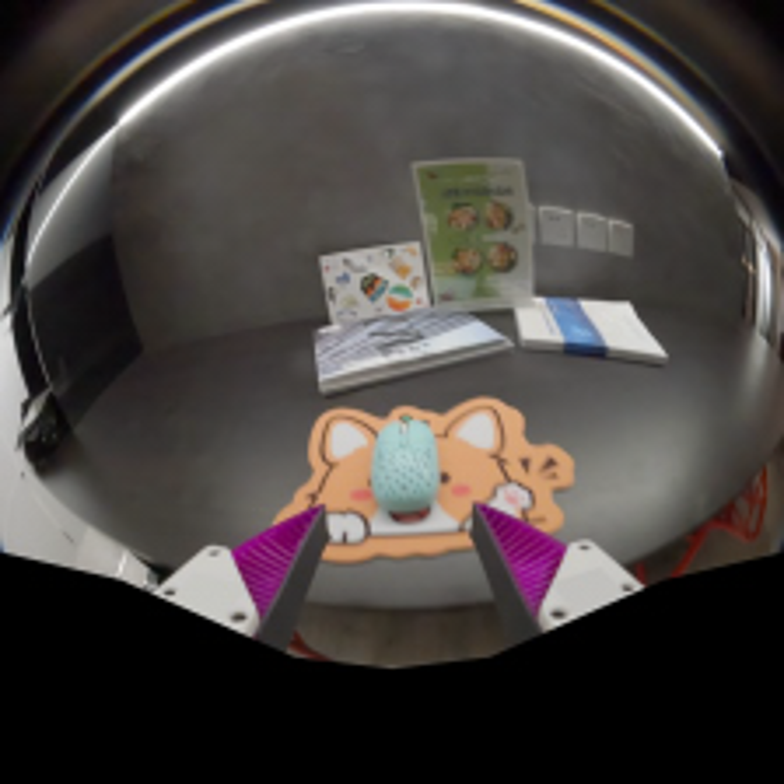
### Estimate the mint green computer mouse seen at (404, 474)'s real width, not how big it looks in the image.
about 5.0 cm

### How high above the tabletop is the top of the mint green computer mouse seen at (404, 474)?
about 3.9 cm

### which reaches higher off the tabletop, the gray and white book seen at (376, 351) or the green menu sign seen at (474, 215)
the green menu sign

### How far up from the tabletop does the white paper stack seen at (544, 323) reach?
about 3.2 cm

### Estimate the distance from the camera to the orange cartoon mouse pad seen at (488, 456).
about 28.7 cm

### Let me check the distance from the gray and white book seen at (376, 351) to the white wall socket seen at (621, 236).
about 67.3 cm

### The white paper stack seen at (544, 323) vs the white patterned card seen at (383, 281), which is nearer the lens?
the white paper stack

